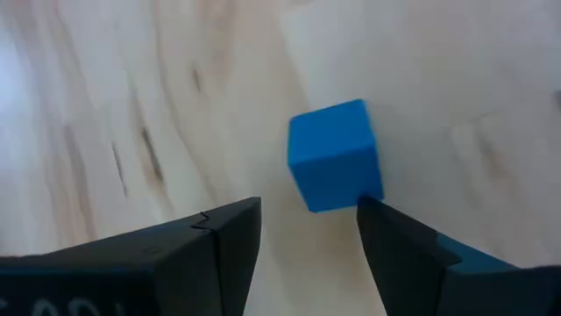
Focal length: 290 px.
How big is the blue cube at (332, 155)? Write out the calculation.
True span: about 3.8 cm
Opposite edges: (323, 109), (343, 206)
Apparent span = sqrt((343 - 323)^2 + (206 - 109)^2) = 99 px
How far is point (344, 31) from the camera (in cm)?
11.7
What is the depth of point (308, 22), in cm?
12.1
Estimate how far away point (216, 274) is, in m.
0.061
